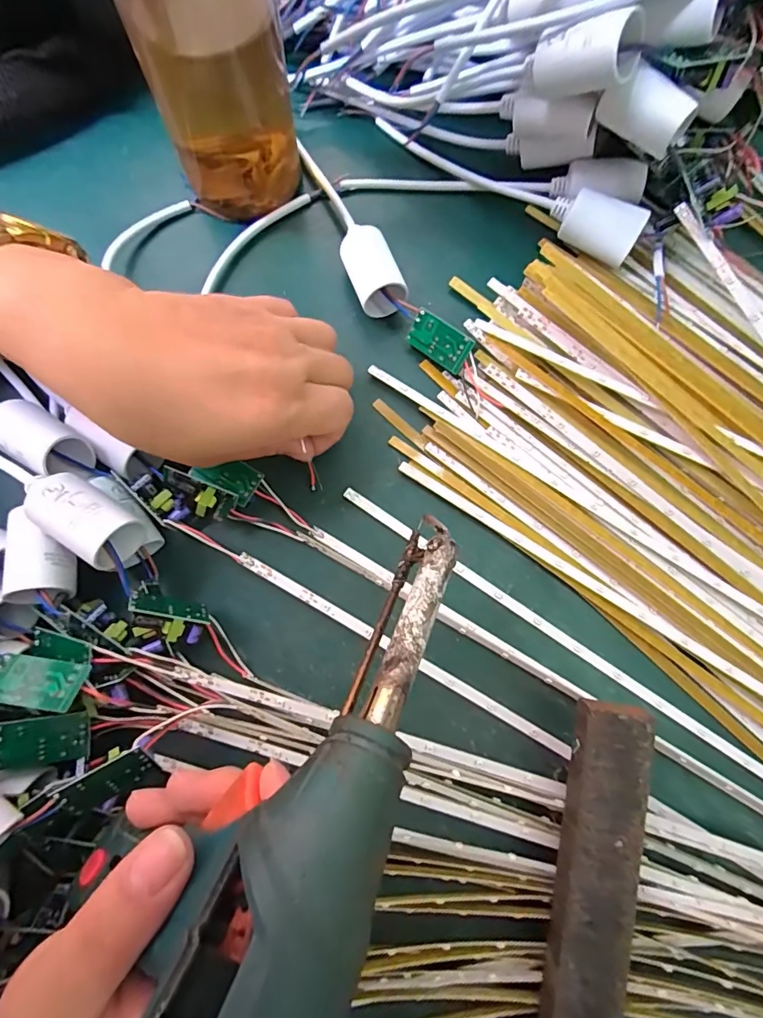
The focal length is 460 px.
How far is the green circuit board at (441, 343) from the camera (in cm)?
26.5
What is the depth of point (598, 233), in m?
0.27
